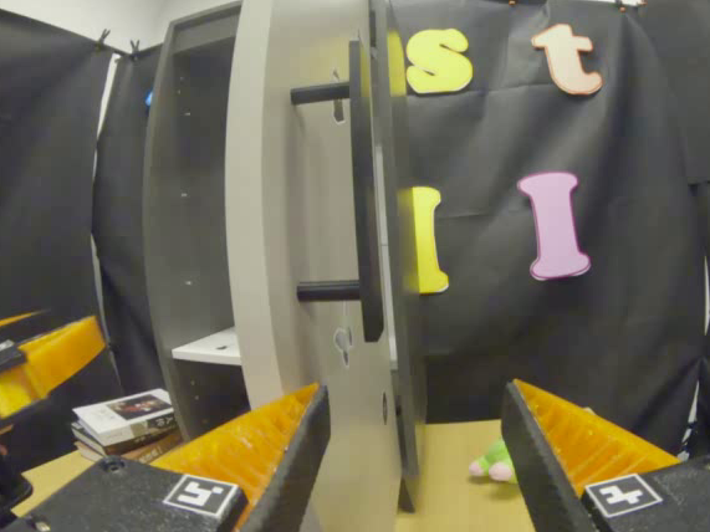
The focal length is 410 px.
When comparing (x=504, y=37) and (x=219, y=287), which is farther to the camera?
(x=504, y=37)

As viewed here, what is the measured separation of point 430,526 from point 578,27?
1407 millimetres

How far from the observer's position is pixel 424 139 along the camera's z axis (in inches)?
38.01

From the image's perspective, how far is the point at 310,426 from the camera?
0.126 meters

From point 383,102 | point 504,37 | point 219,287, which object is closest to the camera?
point 383,102

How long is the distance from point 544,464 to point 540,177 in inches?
37.50

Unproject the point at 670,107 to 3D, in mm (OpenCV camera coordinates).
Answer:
(840, -477, 744)

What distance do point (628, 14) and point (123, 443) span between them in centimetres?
180.2

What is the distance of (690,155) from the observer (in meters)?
0.722

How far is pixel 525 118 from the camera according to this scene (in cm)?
88.9

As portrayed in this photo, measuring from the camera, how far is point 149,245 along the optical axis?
52.8 cm

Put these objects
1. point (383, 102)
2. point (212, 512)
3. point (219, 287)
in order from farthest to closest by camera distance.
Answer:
1. point (219, 287)
2. point (383, 102)
3. point (212, 512)

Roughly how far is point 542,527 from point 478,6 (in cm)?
129.1

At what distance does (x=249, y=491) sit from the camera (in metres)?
0.084

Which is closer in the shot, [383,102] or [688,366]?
[383,102]

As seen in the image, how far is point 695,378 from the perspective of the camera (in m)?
0.780

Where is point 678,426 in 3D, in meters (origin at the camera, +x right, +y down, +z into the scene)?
(0.924, 0.583, 0.806)

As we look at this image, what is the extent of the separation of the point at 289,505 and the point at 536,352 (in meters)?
0.976

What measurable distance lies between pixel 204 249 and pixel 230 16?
17.20 inches

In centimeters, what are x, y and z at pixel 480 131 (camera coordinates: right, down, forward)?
(32.1, -39.7, 94.4)

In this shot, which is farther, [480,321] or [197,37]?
[480,321]

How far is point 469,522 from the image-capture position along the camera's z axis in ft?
1.739

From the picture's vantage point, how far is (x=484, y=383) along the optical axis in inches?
37.84
